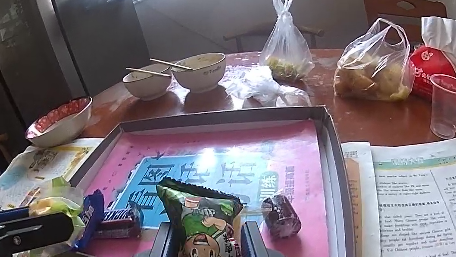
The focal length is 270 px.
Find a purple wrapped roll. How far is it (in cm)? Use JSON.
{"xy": [282, 215], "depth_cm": 19.5}
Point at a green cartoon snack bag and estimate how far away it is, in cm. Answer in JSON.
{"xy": [202, 226], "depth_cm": 10.7}
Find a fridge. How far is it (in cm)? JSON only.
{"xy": [10, 6], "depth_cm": 69.0}
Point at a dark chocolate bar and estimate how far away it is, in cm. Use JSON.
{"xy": [118, 226], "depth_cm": 23.8}
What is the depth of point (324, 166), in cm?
25.7
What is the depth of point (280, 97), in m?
0.357
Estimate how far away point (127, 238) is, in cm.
24.3
